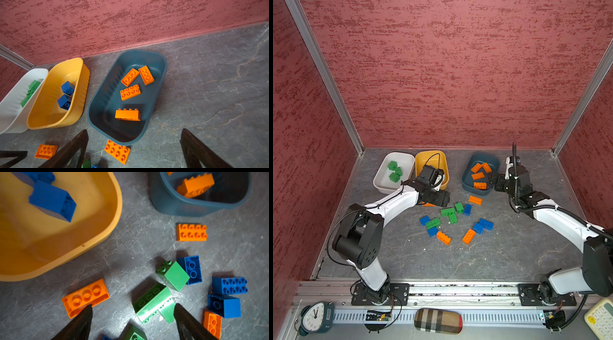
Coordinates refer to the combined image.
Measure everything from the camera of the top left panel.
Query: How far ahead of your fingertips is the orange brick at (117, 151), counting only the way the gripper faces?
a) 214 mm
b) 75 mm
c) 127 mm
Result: b
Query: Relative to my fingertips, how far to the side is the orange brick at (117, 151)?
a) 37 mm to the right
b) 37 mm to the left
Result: b
